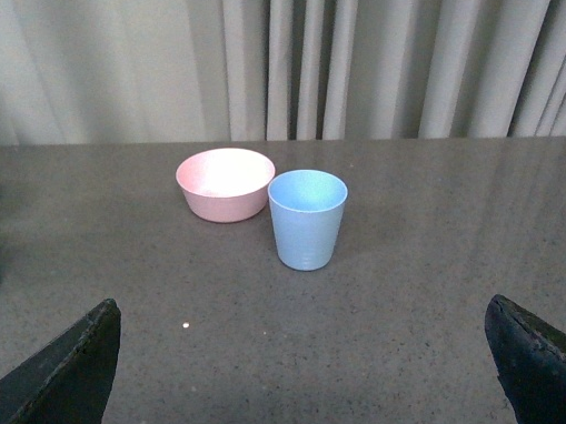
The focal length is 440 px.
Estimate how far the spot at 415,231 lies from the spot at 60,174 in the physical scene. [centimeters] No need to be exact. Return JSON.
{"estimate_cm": 49}
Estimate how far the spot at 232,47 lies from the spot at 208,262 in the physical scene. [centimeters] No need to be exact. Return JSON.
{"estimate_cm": 33}
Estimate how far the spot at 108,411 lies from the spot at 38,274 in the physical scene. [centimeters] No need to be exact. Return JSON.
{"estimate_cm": 19}
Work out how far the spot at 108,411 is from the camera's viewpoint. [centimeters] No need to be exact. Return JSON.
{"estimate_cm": 32}
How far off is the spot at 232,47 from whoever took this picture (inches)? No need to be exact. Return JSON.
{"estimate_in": 24}
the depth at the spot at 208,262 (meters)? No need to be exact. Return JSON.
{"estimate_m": 0.46}
